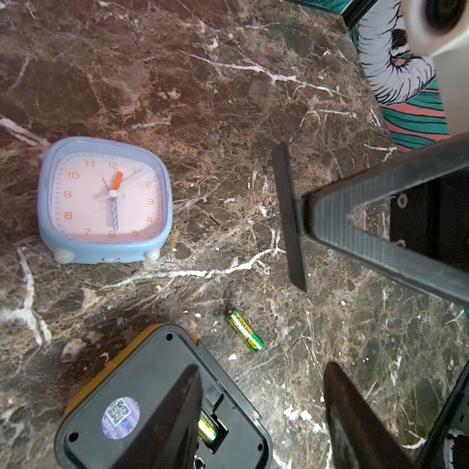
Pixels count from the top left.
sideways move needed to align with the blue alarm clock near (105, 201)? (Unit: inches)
Best guess: 4.8 inches left.
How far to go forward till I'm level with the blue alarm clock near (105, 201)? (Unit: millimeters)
133 millimeters or so.
